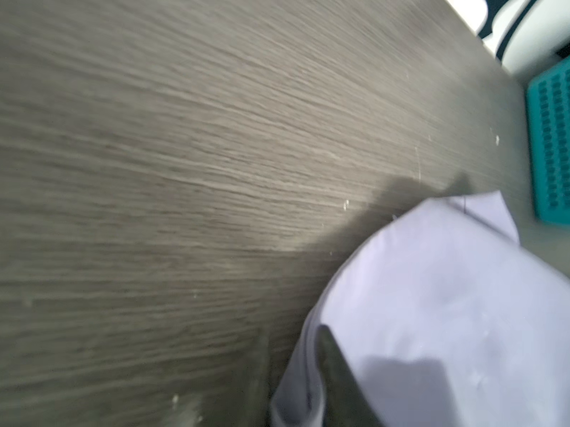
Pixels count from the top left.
| closer one (the lavender skirt at pixel (459, 315), point (177, 404)) | Point (177, 404) |
| nearer of point (297, 297) and point (46, 365) | Point (46, 365) |
| estimated depth of point (100, 395) | 0.078 metres |
| which farther point (138, 257) or point (420, 248) | Point (420, 248) |
| the lavender skirt at pixel (459, 315) → point (46, 365) length | 0.176 metres |
